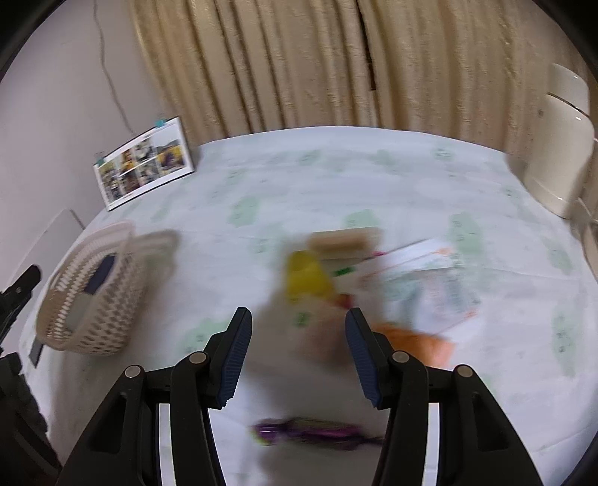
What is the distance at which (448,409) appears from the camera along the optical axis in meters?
0.051

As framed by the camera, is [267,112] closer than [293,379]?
No

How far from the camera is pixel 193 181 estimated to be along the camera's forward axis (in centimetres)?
42.4

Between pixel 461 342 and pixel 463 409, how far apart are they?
110mm

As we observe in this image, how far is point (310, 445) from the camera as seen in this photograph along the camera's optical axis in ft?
0.343

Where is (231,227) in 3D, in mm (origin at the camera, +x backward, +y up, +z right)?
(-276, 33, -82)

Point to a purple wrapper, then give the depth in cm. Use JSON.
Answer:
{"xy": [310, 435], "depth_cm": 10.4}

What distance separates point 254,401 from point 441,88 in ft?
3.181

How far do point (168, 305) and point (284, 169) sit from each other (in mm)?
270

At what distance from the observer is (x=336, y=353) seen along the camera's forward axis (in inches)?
5.78

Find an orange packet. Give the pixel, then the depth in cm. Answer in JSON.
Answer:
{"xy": [415, 344], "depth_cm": 12.0}

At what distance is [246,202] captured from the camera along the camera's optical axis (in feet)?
1.021

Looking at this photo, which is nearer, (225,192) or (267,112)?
(225,192)

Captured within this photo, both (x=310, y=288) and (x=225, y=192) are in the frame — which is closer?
(x=310, y=288)

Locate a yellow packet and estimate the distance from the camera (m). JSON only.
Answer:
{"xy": [306, 276], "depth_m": 0.159}

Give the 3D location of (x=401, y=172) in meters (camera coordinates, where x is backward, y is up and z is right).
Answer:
(-0.295, 0.118, 0.152)

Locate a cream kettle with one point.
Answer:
(561, 149)

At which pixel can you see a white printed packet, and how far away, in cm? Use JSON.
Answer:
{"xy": [422, 280], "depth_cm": 14.7}

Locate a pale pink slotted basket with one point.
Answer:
[92, 318]

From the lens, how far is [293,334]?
0.164 meters

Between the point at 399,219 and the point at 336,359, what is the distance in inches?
6.41

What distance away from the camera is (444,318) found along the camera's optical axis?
0.426ft

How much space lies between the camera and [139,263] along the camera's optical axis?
0.692ft
